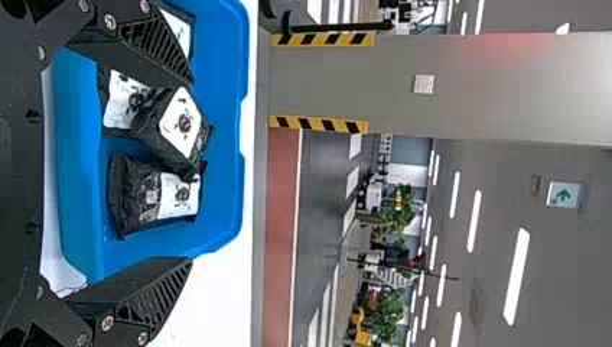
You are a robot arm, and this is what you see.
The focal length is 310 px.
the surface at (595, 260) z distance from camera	2587 mm
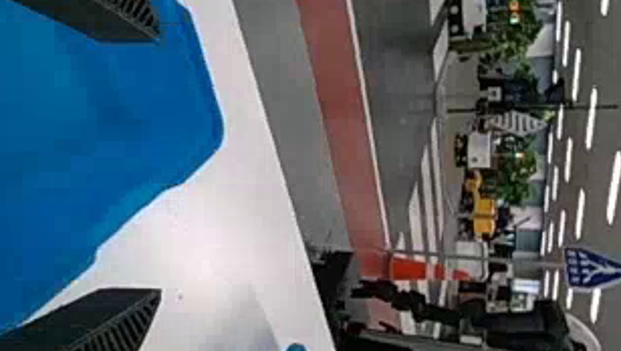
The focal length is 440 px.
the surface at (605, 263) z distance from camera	3317 mm
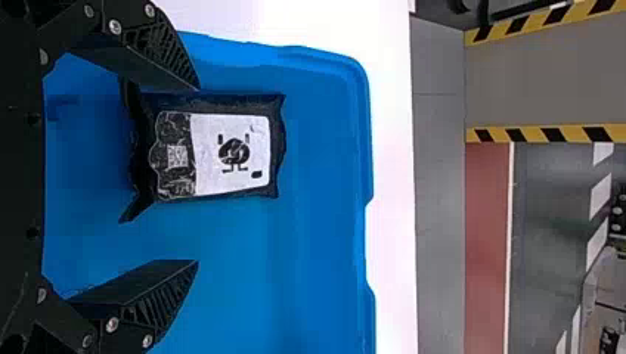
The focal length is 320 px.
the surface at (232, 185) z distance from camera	238 mm
